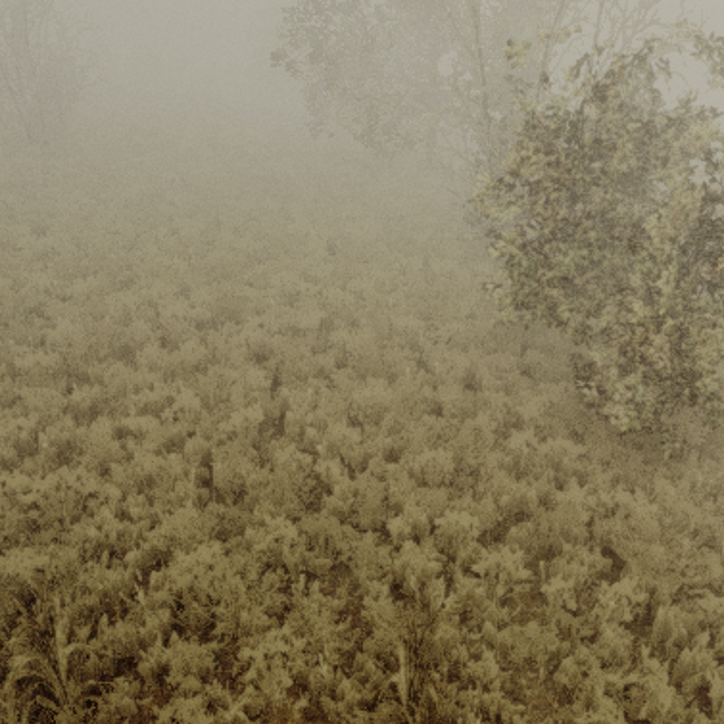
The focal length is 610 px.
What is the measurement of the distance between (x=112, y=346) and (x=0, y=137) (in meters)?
19.5

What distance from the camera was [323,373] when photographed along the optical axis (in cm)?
1035

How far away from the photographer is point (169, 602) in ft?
19.5

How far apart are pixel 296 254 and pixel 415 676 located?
1128cm

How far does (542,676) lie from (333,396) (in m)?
4.91

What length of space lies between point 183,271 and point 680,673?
455 inches

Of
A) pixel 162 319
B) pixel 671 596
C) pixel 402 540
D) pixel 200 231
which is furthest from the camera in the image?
pixel 200 231

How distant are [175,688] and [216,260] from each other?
9709 mm

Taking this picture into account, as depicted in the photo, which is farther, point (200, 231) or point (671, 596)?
point (200, 231)

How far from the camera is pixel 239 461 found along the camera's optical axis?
25.6 feet

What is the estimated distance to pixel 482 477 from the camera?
7829 millimetres

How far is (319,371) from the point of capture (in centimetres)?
1031

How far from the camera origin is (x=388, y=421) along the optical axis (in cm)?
871

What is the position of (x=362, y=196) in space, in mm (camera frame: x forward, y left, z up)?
(20498, -81, 5571)

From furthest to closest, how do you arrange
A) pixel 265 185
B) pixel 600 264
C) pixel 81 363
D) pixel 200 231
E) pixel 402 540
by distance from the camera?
pixel 265 185, pixel 200 231, pixel 81 363, pixel 600 264, pixel 402 540

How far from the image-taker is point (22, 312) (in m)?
11.8

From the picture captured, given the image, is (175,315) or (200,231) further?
(200,231)

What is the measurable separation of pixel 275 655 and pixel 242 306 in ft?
25.1

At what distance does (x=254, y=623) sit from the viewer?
231 inches

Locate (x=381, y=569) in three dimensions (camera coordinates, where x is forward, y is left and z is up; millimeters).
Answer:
(6683, -239, -2203)

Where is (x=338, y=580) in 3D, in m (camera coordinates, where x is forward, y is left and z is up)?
(6.66, 0.21, -2.30)
